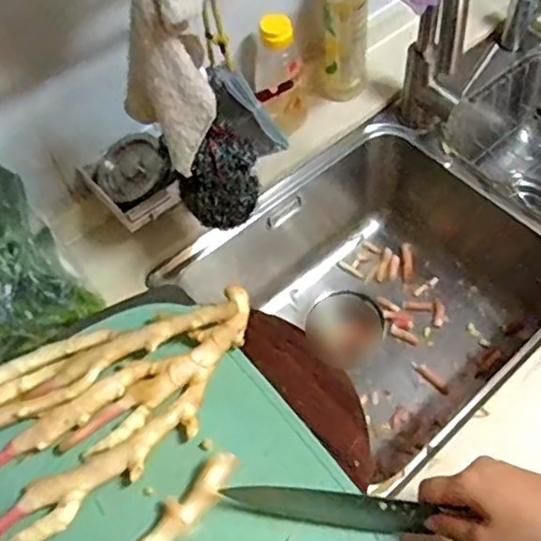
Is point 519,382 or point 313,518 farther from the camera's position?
point 519,382

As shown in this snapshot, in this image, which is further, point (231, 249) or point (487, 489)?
point (231, 249)

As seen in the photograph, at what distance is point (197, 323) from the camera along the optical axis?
607mm

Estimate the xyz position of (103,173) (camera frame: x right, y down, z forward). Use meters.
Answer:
(-0.190, -0.110, 0.757)

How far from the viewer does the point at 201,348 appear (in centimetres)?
61.6

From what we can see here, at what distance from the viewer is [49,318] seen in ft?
2.119

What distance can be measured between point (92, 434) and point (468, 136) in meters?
0.713

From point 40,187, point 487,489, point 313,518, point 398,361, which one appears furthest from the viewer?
point 398,361

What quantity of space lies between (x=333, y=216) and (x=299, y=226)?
0.059 m

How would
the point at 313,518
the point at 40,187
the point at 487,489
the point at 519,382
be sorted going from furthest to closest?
the point at 40,187, the point at 519,382, the point at 313,518, the point at 487,489

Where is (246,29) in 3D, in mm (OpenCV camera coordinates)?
(-27, -295, 799)

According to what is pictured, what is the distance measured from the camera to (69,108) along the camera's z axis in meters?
0.729

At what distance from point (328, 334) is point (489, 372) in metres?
0.247

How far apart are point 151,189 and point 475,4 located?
25.40 inches

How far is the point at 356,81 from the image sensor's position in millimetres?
871

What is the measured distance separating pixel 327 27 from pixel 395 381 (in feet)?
1.572

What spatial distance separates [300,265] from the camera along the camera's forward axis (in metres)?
0.998

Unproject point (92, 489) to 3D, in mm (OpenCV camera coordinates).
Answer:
(-152, 188, 547)

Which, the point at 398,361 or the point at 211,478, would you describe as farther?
the point at 398,361

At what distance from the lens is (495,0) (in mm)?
1027

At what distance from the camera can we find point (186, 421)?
1.888 ft

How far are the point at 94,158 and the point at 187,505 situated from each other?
419 millimetres

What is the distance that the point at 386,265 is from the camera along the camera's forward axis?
96.8cm
